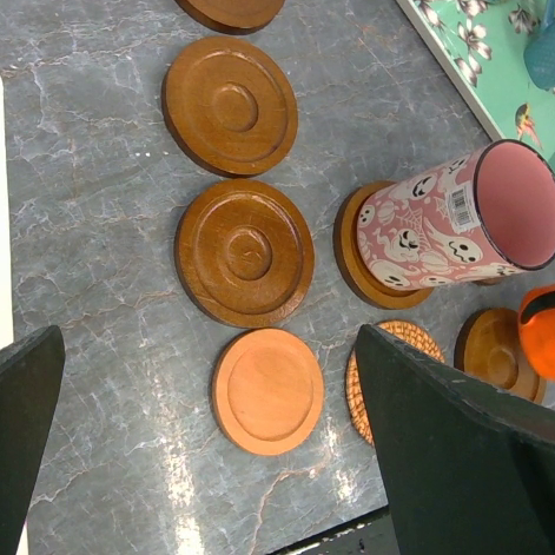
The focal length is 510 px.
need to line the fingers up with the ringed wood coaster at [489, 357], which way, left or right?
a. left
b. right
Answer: b
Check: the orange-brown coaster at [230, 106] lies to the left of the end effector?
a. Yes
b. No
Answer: b
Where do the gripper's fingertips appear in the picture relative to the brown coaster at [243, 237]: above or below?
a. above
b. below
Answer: b
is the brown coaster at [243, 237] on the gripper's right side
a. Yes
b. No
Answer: a
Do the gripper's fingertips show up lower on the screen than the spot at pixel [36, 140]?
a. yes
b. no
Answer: a
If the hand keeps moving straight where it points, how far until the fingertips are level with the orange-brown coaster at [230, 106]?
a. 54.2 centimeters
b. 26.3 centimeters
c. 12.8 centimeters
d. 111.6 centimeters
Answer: b
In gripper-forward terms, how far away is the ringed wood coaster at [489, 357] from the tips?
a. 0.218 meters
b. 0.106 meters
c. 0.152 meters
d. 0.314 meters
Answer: c
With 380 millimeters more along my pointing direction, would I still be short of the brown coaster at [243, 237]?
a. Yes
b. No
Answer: b
